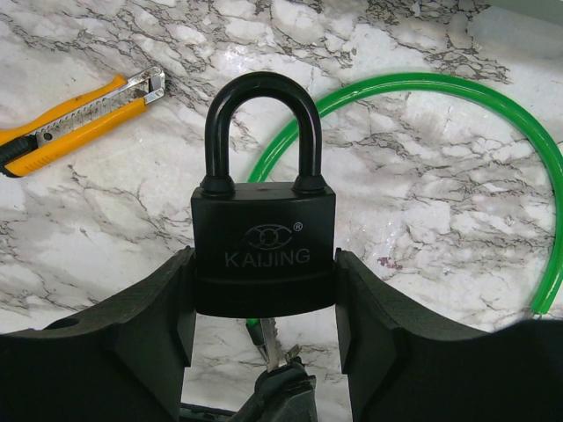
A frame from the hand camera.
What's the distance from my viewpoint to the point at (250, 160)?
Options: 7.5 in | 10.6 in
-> 10.6 in
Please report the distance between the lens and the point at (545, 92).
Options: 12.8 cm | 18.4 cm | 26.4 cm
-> 26.4 cm
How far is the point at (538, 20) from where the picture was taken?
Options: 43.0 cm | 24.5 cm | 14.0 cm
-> 24.5 cm
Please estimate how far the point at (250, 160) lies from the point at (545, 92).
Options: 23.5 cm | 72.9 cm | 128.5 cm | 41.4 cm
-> 23.5 cm
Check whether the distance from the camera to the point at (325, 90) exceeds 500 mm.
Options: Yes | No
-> No
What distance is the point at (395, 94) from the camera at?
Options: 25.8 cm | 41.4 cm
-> 25.8 cm
